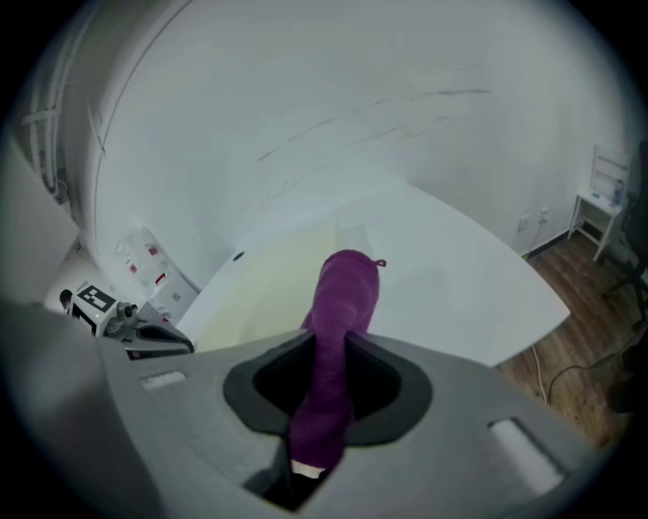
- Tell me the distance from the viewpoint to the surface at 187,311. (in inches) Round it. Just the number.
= 18
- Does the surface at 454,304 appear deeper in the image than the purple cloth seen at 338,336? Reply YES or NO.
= YES
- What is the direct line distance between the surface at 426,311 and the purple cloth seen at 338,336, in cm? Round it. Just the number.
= 14
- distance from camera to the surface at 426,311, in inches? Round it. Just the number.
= 7
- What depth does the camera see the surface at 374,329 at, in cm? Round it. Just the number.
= 18
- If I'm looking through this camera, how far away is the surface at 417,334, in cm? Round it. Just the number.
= 15
